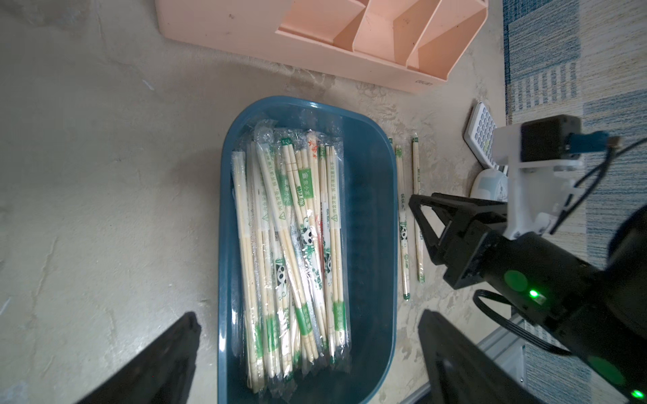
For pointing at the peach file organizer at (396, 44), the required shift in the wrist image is up.
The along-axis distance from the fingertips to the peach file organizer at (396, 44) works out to 246 millimeters.
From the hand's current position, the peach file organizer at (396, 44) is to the right.
